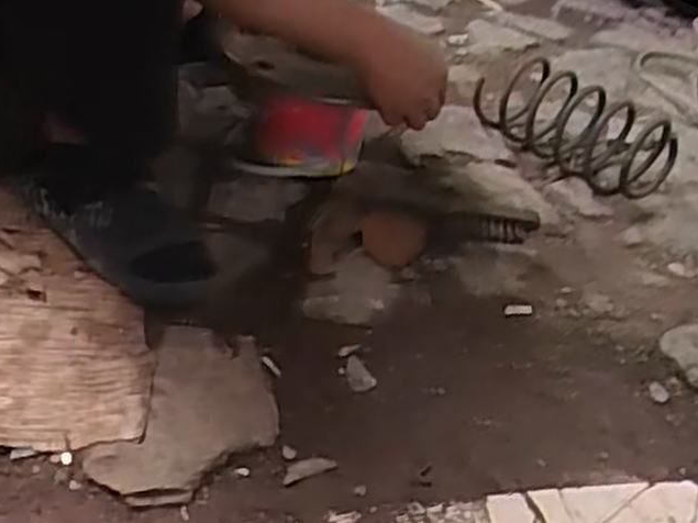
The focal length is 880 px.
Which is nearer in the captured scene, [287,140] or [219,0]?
[219,0]

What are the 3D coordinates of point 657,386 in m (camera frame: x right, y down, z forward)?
(0.330, 0.133, 0.949)

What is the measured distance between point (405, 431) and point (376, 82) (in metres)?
0.357

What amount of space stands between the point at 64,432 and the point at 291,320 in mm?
276

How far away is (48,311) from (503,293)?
0.510 metres

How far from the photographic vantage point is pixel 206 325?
0.944 meters

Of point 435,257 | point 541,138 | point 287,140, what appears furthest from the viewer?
point 541,138

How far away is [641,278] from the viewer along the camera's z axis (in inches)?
42.62

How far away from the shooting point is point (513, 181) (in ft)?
4.005

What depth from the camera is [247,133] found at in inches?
46.77

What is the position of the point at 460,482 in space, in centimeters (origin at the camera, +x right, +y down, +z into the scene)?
(10.4, 20.8, 82.9)

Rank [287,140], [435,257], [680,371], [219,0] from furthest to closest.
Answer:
1. [287,140]
2. [435,257]
3. [680,371]
4. [219,0]

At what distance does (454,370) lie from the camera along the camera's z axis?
0.943 meters

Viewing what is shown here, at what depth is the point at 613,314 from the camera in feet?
3.371

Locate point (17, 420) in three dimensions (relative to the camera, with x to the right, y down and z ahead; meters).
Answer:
(-0.304, 0.146, 0.796)

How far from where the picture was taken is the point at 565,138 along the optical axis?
1.284 m

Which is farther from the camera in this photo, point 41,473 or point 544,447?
point 544,447

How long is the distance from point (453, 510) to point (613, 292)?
15.09 inches

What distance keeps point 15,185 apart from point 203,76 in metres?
0.352

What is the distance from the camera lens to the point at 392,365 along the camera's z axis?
3.080 feet

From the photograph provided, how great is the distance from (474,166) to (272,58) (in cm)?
34.6

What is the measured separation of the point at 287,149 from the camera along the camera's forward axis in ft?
3.926

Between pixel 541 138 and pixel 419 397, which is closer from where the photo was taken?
pixel 419 397
